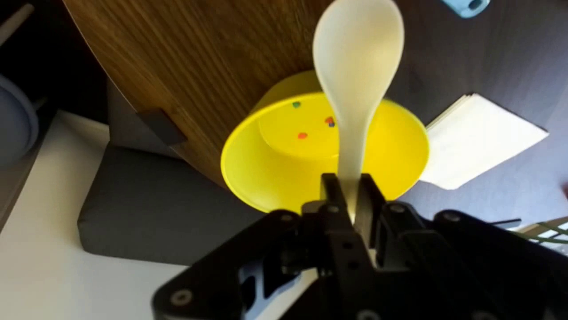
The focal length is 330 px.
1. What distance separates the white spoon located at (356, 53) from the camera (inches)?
Around 5.4 in
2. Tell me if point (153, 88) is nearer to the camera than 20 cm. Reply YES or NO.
NO
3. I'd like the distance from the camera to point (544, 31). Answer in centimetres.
Around 25.7 cm
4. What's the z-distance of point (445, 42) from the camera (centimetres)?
Around 26.3 cm
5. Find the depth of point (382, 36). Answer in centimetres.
Around 13.3 cm
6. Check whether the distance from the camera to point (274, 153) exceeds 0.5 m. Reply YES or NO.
NO
